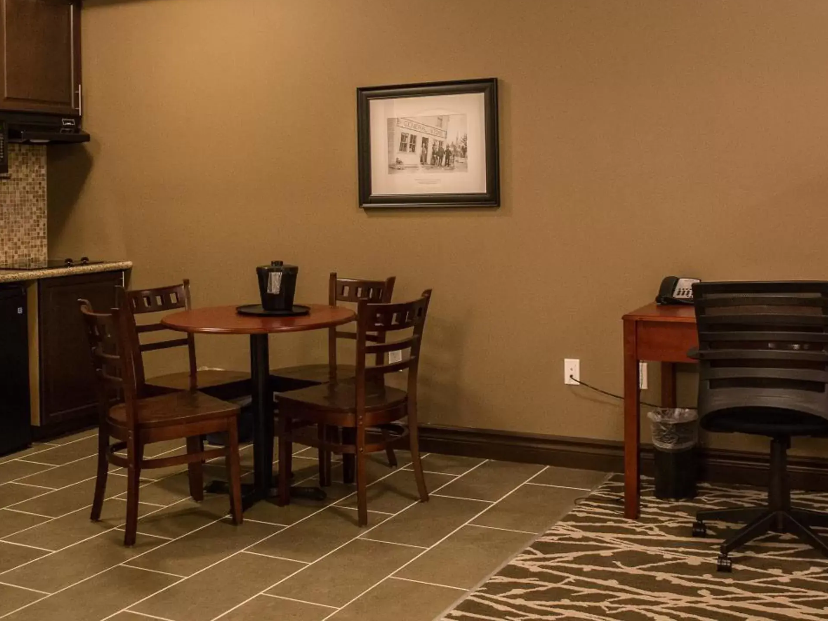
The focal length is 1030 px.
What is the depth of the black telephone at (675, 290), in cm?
420.3
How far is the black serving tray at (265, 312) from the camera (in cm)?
436.7
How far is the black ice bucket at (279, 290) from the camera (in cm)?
428.9
